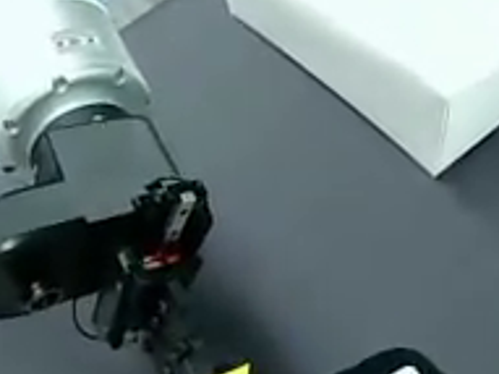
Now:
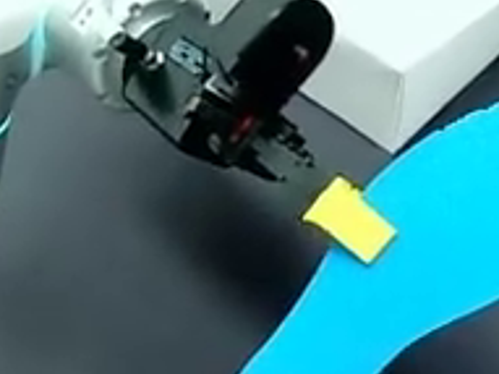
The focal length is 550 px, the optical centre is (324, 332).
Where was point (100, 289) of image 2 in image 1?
hidden
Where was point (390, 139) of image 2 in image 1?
[433, 161]
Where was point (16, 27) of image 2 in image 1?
moved
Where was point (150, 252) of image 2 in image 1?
hidden
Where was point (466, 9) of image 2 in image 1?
out of view
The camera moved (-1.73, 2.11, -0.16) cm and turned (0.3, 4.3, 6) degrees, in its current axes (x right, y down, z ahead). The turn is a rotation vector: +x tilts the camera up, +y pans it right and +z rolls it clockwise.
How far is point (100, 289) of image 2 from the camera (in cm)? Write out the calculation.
Same point in image 1: hidden, so can't triangulate
Estimated depth ≈ 54.2 cm
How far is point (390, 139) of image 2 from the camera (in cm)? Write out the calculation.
Same point in image 1: (433, 161)
Lens distortion: too large to triangulate
Estimated depth ≈ 54.4 cm
